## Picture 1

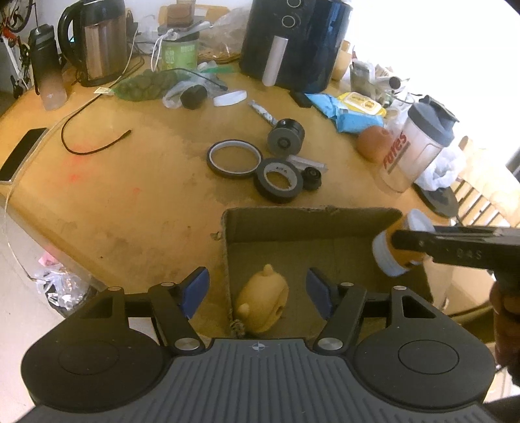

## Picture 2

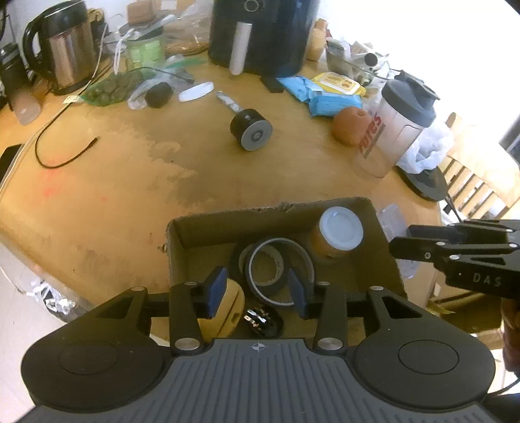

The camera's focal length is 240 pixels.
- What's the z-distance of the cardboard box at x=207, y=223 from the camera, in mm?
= 245
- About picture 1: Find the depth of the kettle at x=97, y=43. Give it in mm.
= 392
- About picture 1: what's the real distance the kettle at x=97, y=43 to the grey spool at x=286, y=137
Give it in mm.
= 554
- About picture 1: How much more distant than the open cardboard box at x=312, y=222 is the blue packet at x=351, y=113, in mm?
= 212
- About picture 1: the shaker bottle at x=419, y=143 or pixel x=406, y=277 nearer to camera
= pixel x=406, y=277
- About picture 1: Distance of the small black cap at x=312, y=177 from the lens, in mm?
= 366
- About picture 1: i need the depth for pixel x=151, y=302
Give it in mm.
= 85
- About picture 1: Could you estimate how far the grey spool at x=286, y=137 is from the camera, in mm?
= 375
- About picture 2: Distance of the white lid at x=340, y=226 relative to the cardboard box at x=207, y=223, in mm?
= 144
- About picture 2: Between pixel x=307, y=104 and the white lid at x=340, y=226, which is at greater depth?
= pixel x=307, y=104
